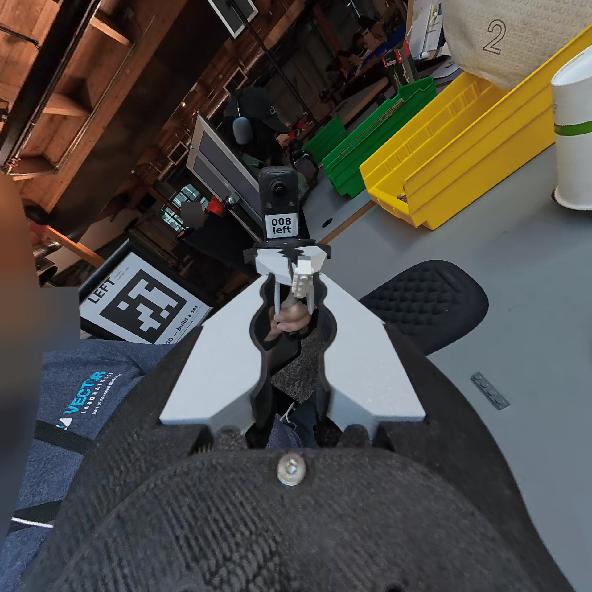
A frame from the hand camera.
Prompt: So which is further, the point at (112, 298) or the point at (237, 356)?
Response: the point at (112, 298)

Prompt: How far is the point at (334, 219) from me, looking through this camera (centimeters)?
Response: 67.9 cm

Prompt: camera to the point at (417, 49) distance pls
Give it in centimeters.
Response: 81.3 cm

